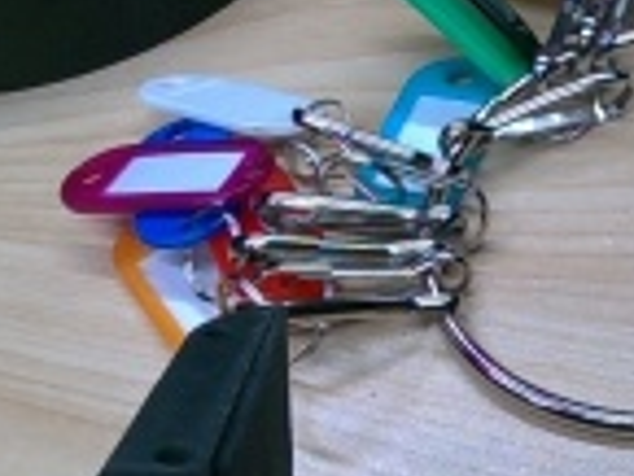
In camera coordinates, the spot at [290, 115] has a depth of 7.9 inches.
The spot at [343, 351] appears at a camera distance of 6.5 inches.
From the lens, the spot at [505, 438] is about 5.6 inches away.
